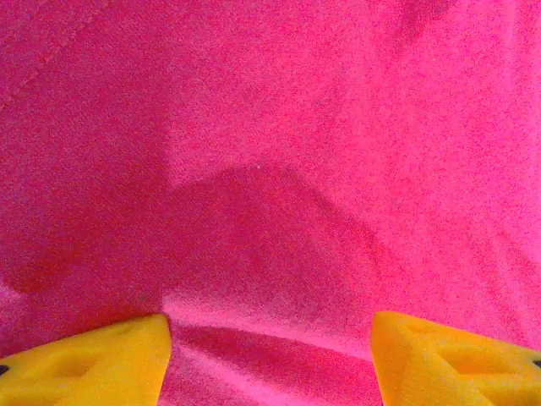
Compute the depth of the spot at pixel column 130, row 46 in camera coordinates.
72 mm.
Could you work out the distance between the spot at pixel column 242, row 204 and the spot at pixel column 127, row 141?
31 mm.
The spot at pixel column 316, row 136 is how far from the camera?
97 mm.
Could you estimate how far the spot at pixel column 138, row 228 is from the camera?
78 mm.
